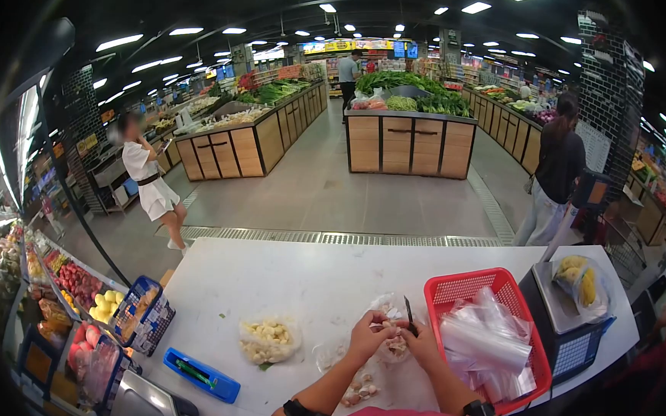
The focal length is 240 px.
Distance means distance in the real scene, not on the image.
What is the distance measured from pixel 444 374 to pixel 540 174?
1.555 m

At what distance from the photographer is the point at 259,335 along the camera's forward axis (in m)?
0.551

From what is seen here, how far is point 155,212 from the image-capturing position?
4.888ft

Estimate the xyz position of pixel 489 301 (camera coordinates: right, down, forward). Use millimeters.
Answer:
(456, 263, 534)

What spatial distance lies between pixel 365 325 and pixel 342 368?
104 mm

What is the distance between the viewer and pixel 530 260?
2.284 feet

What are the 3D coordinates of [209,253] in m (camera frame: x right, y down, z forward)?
(-0.516, 0.180, 0.875)

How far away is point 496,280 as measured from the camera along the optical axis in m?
0.559

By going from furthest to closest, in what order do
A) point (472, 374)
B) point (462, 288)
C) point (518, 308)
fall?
point (462, 288), point (518, 308), point (472, 374)

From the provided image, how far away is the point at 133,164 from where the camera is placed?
1260 millimetres

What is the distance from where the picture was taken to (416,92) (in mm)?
2705

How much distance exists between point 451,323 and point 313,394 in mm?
398

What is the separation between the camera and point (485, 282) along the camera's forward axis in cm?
59.5

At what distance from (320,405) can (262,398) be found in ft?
0.879

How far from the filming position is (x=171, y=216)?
5.614 feet

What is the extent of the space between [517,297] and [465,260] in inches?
11.54

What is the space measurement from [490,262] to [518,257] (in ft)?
0.514

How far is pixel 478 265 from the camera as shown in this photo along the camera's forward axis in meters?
0.735

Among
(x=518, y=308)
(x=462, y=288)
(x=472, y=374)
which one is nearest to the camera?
(x=472, y=374)

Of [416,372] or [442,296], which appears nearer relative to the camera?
[416,372]

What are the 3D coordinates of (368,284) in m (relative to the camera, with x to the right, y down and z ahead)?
(0.112, 0.240, 0.704)

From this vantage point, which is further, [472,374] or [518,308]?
[518,308]
